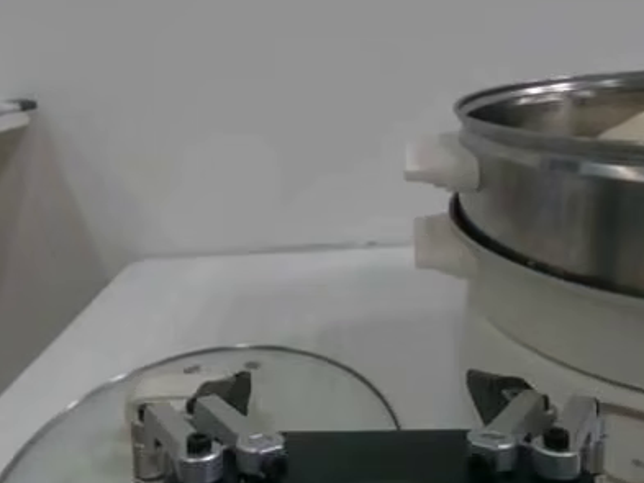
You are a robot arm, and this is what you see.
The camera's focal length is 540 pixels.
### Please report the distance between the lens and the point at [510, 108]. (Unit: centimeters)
It's about 43.0 centimeters away.

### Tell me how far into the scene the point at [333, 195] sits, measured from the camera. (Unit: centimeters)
The depth is 69.5 centimeters.

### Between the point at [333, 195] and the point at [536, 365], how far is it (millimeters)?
It comes to 418 millimeters.

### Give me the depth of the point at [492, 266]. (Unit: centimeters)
Close to 32.2 centimeters.

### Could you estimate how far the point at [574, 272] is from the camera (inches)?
I'd say 10.7 inches.

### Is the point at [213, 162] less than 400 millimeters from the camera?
nope

